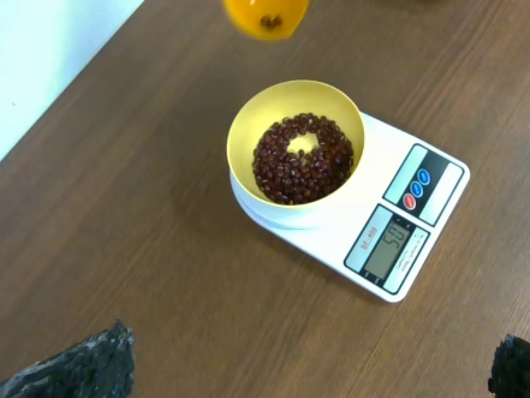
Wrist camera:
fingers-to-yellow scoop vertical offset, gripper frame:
up 0.073 m
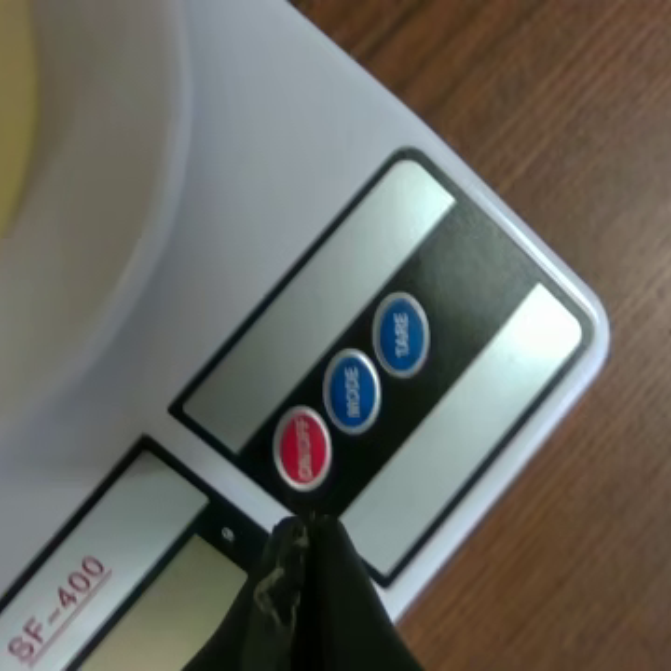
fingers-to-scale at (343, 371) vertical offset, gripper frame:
up 0.015 m
